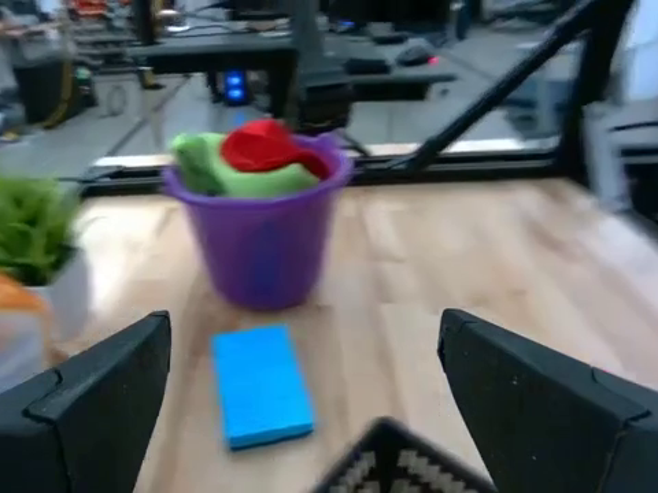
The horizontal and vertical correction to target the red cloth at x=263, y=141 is 0.014 metres to the left and 0.013 metres up.
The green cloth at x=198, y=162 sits 0.306 metres from the gripper's fingertips.
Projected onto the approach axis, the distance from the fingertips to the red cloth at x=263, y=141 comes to 0.299 metres.
